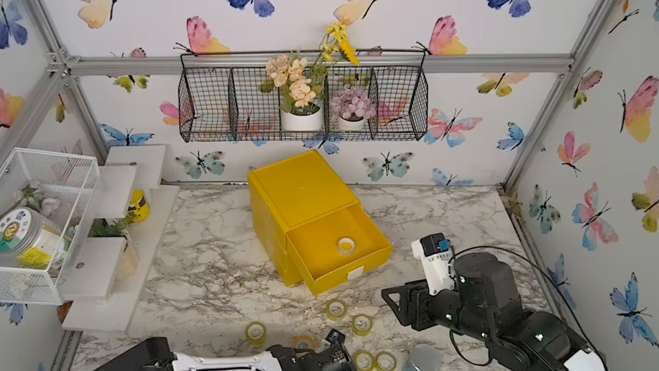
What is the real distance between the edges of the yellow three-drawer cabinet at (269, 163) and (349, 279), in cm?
34.5
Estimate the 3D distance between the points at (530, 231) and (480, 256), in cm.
74.6
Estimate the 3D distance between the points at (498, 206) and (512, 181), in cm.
11.5
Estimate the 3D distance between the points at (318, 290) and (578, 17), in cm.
82.4
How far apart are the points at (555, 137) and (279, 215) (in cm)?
75.9
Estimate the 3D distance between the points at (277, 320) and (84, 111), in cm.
71.4
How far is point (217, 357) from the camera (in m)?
0.908
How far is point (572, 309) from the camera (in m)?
1.001
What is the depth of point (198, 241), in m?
1.114
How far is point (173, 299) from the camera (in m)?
0.995
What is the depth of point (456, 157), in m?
1.183
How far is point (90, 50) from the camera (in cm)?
94.2
